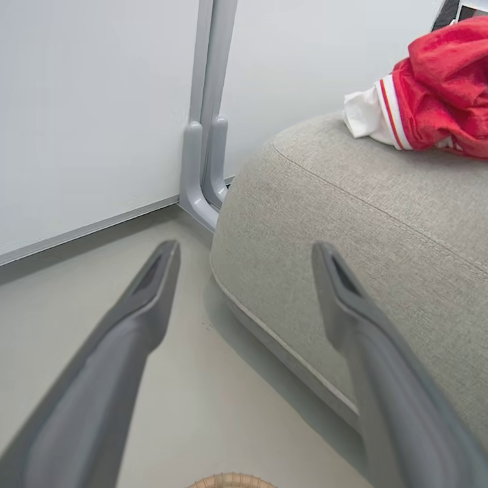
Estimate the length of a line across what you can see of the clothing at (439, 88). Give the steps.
Real size ≈ 14.2 cm
Opposite edges: (416, 39), (473, 157)
Size in pixels = √((473 - 416)² + (157 - 39)²) = 131 px
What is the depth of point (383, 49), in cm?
94.5
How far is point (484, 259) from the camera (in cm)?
28.9
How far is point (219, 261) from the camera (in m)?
0.49
